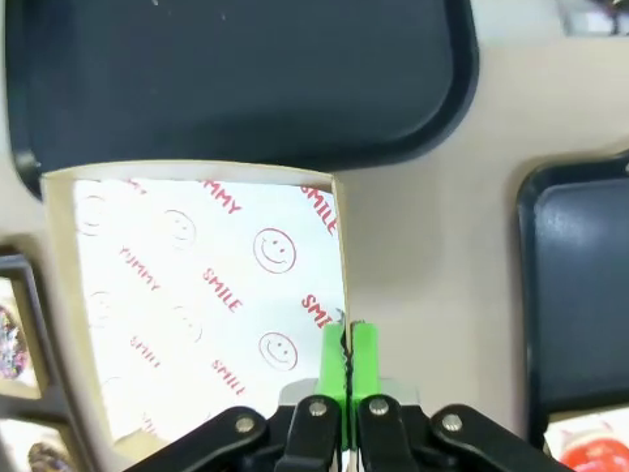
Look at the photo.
Q: is the pinched box located at (197, 294) more distant from the lens than the spot at (234, 13)
A: no
Q: From the camera, how far is the spot at (527, 348) in millimetres?
A: ~359 mm
Q: Need the camera-distance difference: the spot at (479, 221) minus the spot at (321, 91). Report lengths in millimetres.
A: ~108 mm
